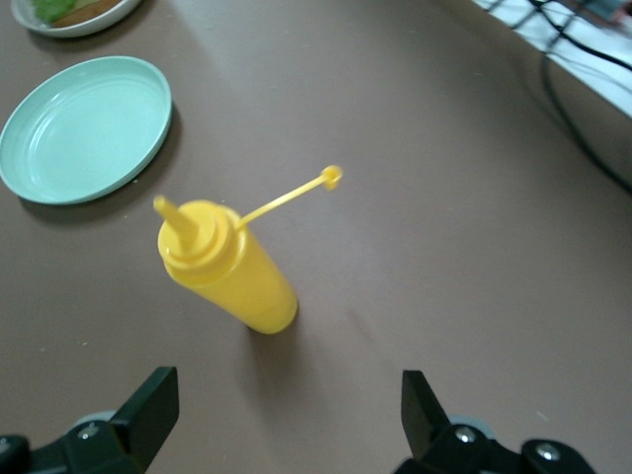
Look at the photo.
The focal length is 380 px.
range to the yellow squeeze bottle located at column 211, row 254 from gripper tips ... 0.069 m
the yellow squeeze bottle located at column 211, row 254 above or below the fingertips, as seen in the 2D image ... above
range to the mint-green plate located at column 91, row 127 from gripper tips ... 0.417 m
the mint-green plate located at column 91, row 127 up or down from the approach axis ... up
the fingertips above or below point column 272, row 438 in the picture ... above
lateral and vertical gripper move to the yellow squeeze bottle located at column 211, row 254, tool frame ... left: 0.040 m and up: 0.049 m
